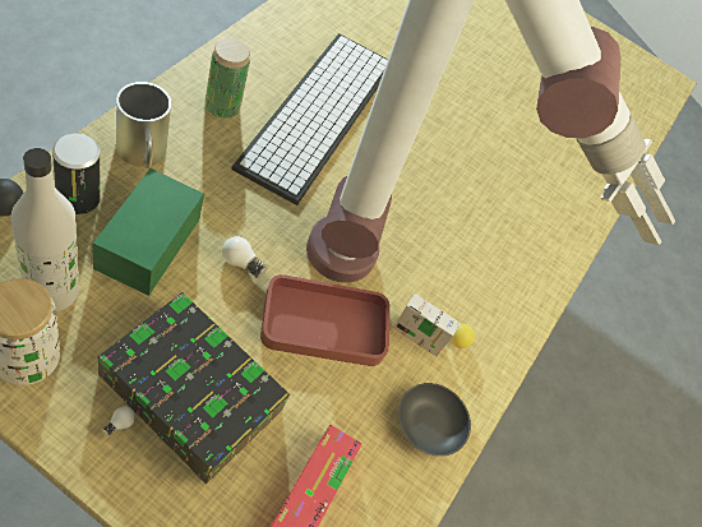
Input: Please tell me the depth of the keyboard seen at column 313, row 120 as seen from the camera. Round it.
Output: 1.41 metres.
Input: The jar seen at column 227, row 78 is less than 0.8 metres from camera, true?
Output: No.
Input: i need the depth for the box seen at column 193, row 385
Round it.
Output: 1.04 metres.
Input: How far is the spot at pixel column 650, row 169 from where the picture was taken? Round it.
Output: 1.00 metres.
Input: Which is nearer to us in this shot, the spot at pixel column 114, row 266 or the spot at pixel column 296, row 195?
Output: The spot at pixel column 114, row 266.
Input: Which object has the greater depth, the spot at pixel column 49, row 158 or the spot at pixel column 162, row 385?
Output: The spot at pixel column 162, row 385.
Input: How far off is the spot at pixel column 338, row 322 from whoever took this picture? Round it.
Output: 1.21 metres.
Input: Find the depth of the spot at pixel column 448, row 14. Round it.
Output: 0.84 metres.
